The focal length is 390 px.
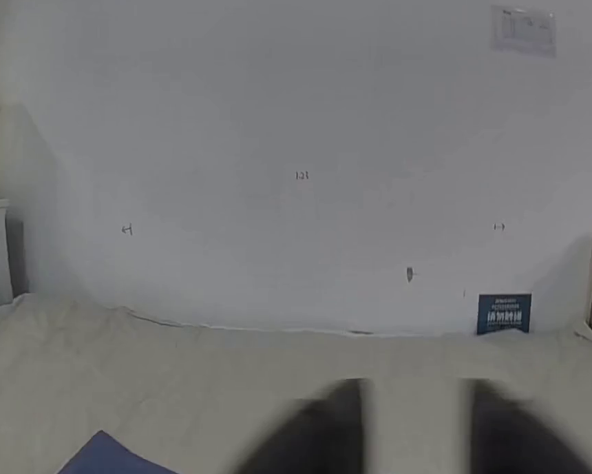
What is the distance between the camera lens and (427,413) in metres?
0.68

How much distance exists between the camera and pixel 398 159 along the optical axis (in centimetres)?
109.9

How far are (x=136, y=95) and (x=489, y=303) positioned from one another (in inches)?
53.79

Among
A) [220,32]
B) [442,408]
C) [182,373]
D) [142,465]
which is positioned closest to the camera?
[142,465]

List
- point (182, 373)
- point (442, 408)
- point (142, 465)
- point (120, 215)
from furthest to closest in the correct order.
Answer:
1. point (120, 215)
2. point (182, 373)
3. point (442, 408)
4. point (142, 465)

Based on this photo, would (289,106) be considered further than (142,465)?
Yes

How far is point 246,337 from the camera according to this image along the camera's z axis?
111.7 centimetres

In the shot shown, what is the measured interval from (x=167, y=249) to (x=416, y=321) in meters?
0.84

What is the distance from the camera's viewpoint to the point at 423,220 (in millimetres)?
1103

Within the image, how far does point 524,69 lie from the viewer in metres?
0.97

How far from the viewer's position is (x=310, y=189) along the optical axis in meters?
1.17

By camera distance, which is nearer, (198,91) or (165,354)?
(165,354)

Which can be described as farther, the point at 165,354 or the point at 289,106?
the point at 289,106

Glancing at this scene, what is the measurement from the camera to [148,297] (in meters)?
1.35

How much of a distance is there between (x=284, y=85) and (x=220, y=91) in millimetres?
214

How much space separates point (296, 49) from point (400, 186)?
0.54 m

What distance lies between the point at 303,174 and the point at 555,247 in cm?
81.6

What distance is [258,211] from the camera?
47.81 inches

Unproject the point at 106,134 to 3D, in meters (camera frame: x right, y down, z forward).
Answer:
(-0.710, -0.348, 1.325)

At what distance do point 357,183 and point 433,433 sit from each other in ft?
2.40

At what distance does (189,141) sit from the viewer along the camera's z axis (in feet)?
4.09

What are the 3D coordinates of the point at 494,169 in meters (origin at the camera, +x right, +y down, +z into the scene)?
(0.578, -0.200, 1.033)

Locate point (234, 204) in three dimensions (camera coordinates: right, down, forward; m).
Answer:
(-0.195, -0.099, 1.231)
